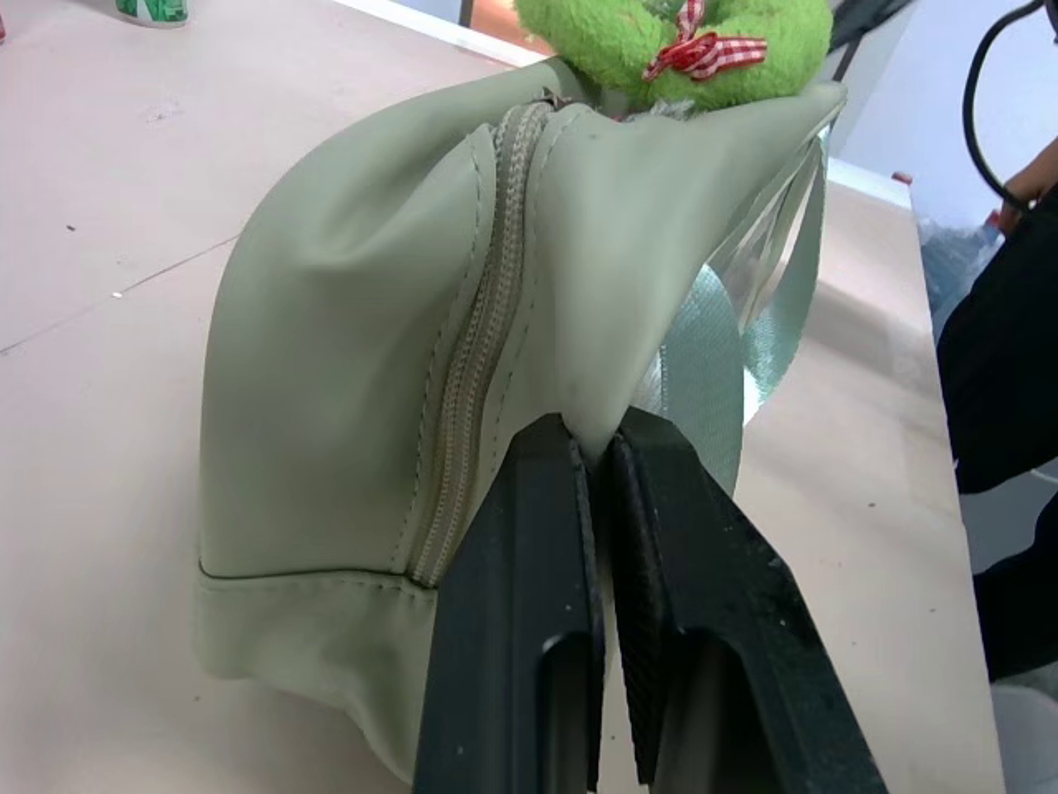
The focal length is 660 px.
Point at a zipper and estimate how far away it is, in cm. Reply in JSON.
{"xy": [486, 326], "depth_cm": 10.7}
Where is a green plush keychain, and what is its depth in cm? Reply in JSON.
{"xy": [762, 48], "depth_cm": 14.3}
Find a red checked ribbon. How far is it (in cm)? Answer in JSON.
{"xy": [703, 57], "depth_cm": 14.0}
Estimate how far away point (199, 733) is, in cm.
16.4
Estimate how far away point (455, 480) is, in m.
0.115
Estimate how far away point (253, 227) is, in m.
0.106
